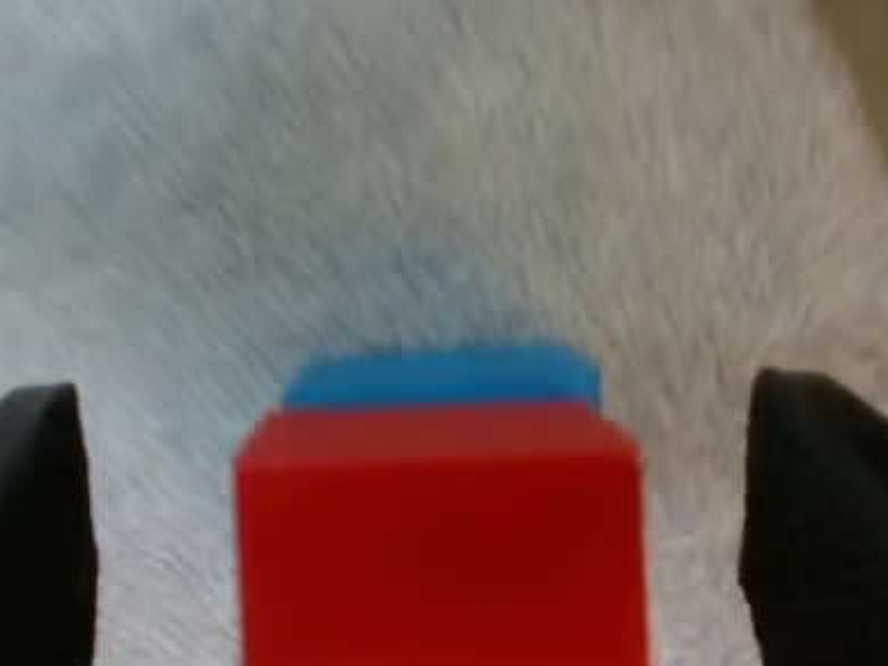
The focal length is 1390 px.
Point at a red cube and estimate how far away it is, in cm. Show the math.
Location: (444, 559)
Endpoints: (239, 570), (640, 556)
Span in pixels = sqrt((640 - 239)**2 + (570 - 556)**2) = 401 px
Physical span ~ 3.8 cm
Depth = focal length * physical span / span in pixels = 1390 * 3.8 / 401 = 13.2 cm
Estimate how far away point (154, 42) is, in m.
0.208
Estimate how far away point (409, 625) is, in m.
0.132
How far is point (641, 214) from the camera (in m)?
0.211
